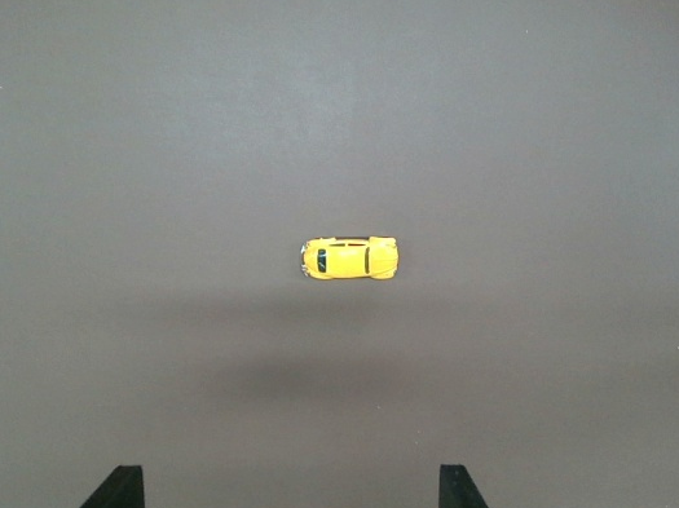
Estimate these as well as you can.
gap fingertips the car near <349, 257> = 39.8 cm
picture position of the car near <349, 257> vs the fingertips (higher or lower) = higher
